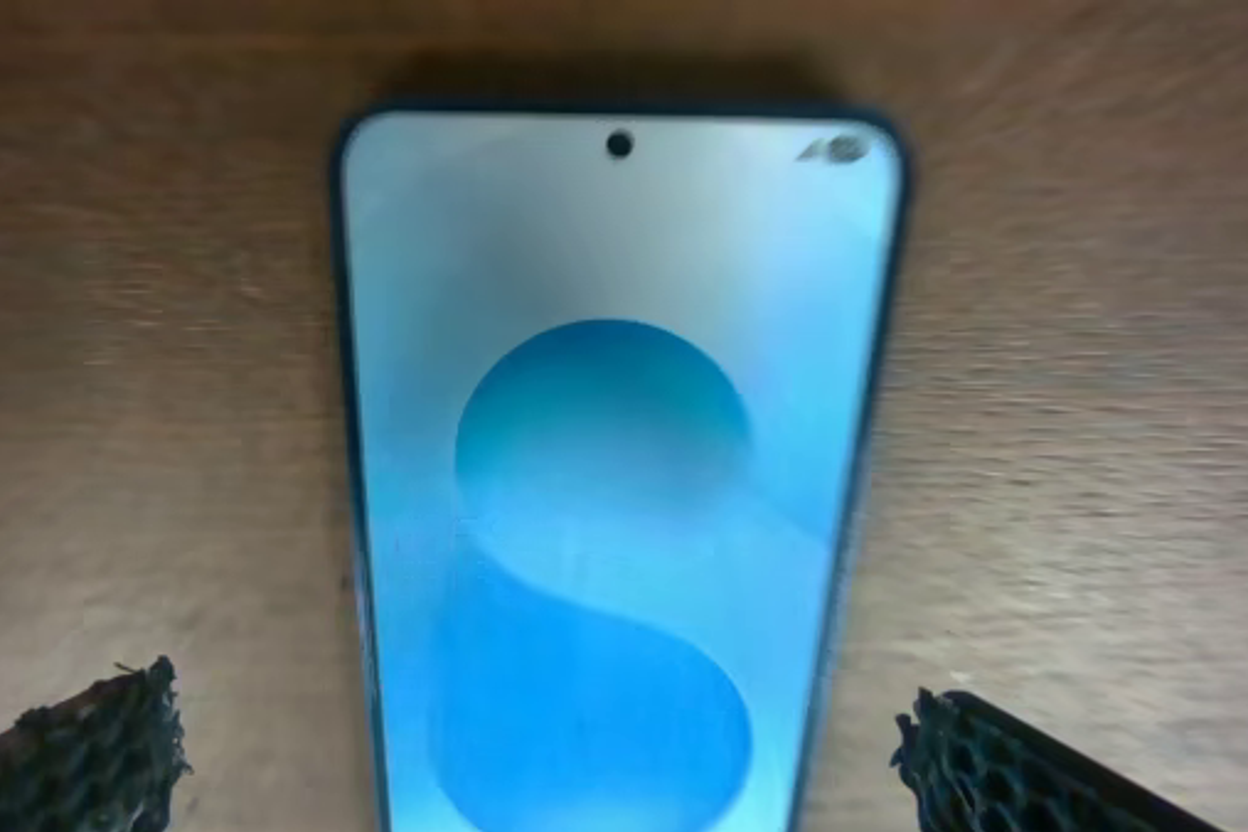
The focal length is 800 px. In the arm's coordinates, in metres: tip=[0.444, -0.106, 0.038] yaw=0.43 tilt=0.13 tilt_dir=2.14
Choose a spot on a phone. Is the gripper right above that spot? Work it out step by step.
Phone: pixel (614, 269)
Spot straight below the gripper: (556, 585)
Error right in the image ≈ 0.008 m
Error up in the image ≈ 0.050 m
Image right, in the arm's axes = (cos(yaw), sin(yaw)) = (cos(0.43), sin(0.43)) = (0.909, 0.417)
Image up, in the arm's axes = (-sin(yaw), cos(yaw)) = (-0.417, 0.909)
Move = error right · image right + error up · image up = 0.008 · (0.909, 0.417) + 0.050 · (-0.417, 0.909) = (-0.014, 0.049) m
Goal = tip + move = (0.444, -0.106) + (-0.014, 0.049) = (0.430, -0.057) m
Distance to move = √((-0.014)² + 0.049²) = 0.051 m
Lined up (within 0.02 m)? 0.051 ≥ 0.02, so no
